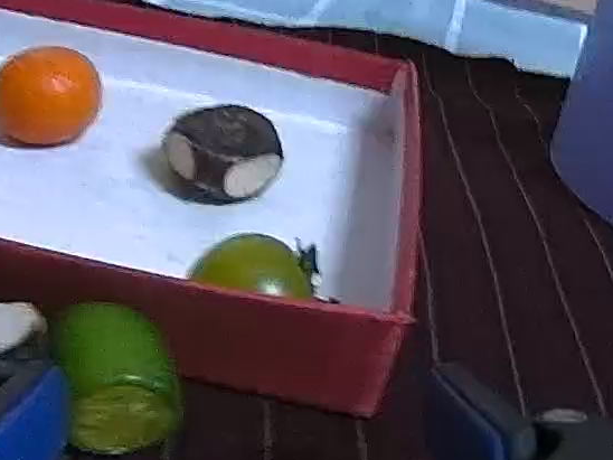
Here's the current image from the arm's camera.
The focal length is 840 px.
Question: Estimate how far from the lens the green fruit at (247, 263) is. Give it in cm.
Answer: 21.1 cm

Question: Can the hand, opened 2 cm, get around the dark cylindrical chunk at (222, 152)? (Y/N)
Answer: N

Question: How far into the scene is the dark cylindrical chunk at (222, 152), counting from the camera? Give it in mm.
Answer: 280 mm

